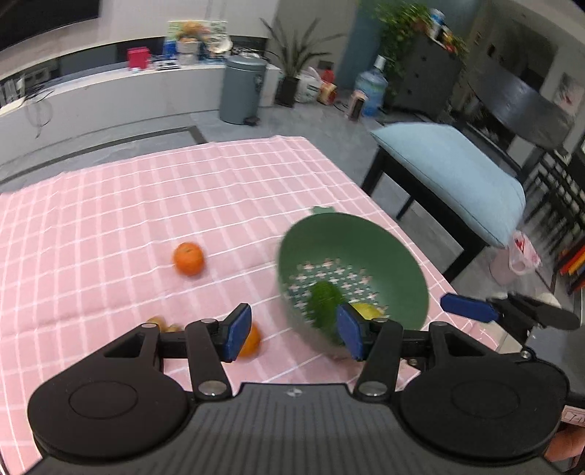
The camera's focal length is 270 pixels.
the depth at the spot at pixel column 497, row 258? Report lengths in centimetres.
Answer:
115 cm
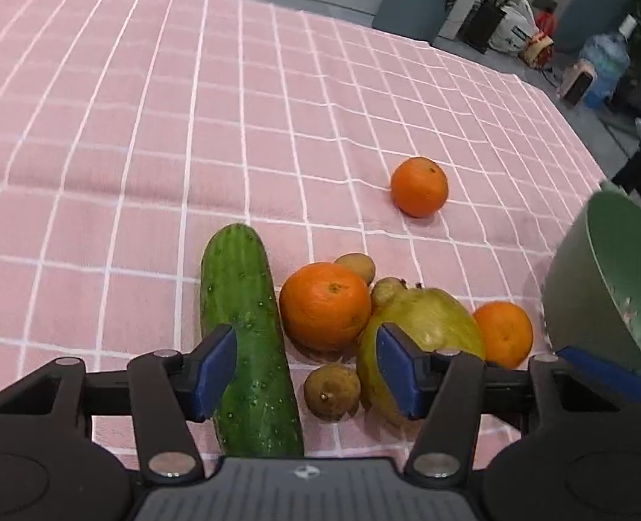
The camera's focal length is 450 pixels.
the depth at the spot at pixel column 241, row 240? Report lengths in centimetres.
Answer:
23 cm
